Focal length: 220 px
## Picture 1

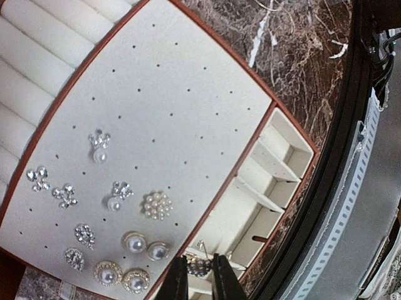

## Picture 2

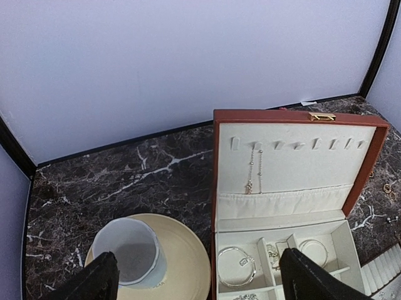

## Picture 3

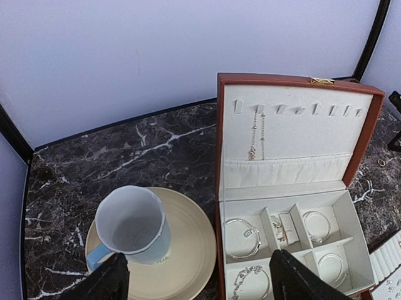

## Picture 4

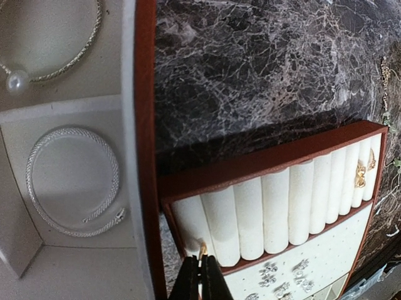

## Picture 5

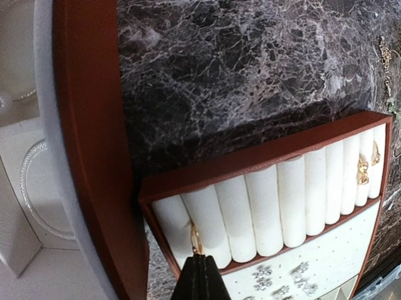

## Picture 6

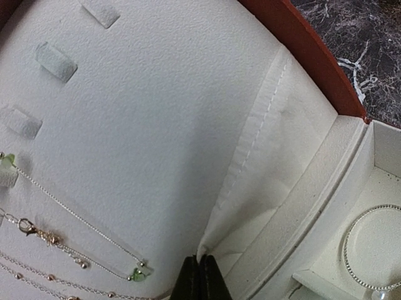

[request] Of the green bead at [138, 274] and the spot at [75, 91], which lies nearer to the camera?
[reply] spot at [75, 91]
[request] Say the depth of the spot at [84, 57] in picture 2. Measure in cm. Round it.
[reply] 35
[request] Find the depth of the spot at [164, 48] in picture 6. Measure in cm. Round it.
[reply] 8
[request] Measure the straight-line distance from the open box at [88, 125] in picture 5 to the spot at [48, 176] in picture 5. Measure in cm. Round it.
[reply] 7
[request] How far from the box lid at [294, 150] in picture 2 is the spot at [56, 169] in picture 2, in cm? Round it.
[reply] 50
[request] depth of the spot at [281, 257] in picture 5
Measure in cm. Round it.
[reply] 11
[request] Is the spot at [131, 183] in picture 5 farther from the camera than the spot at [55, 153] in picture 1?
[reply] yep
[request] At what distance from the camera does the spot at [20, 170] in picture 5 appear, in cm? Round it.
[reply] 9
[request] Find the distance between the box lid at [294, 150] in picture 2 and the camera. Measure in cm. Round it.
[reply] 24
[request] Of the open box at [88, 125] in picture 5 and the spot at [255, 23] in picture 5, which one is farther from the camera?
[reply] spot at [255, 23] in picture 5
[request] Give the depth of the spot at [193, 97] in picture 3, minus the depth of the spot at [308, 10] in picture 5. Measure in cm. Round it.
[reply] 45
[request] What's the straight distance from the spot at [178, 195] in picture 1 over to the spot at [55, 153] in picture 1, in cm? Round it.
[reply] 6
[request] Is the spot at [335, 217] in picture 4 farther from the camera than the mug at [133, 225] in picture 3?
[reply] nope
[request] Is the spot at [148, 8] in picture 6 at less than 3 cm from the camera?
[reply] nope
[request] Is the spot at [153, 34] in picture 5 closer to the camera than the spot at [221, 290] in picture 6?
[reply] nope
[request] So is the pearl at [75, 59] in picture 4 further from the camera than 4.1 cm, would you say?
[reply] yep
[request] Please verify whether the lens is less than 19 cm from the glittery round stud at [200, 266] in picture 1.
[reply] yep
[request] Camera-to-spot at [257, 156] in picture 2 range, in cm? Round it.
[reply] 24
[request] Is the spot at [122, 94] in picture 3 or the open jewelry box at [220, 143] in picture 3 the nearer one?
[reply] open jewelry box at [220, 143] in picture 3
